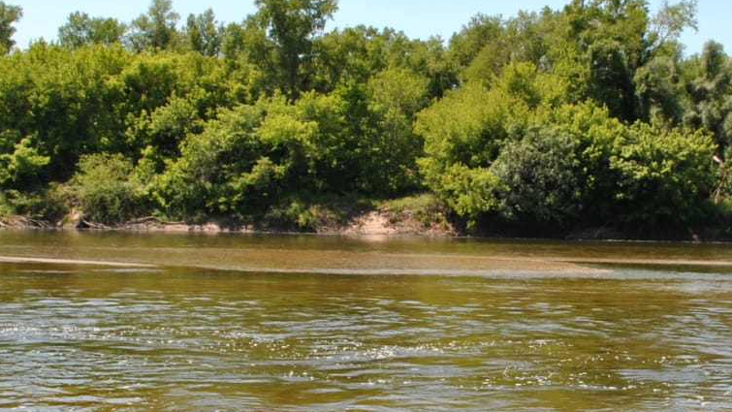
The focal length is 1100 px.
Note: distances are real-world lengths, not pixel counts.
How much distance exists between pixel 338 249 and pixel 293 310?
29.7 meters

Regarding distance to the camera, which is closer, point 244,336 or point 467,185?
point 244,336

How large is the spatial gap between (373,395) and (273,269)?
943 inches

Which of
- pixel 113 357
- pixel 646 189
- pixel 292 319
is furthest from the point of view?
pixel 646 189

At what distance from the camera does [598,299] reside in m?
27.1

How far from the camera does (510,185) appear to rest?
7248cm

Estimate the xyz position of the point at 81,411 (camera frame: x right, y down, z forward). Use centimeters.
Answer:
(-313, 228, 1249)

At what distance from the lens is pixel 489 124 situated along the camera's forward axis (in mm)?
78045

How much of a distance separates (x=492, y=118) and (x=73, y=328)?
197 ft

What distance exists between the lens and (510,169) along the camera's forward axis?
238ft

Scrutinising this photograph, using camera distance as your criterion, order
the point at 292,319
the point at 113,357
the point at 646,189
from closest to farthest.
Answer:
the point at 113,357, the point at 292,319, the point at 646,189

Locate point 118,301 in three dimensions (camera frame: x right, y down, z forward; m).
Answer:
(-5.40, 2.13, 24.90)

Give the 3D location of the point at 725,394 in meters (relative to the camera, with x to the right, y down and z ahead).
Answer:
(4.63, 2.42, 13.73)

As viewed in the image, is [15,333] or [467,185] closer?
[15,333]

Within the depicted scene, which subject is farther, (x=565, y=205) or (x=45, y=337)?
(x=565, y=205)

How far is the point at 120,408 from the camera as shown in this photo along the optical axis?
41.5 ft

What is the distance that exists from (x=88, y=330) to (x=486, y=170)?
57115 millimetres

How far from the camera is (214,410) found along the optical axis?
12580mm

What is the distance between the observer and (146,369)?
15482mm

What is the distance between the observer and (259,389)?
14.0 metres

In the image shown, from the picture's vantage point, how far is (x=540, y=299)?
26.9m

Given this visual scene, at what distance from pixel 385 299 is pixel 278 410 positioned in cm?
1410

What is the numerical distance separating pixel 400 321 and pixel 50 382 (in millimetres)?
8645
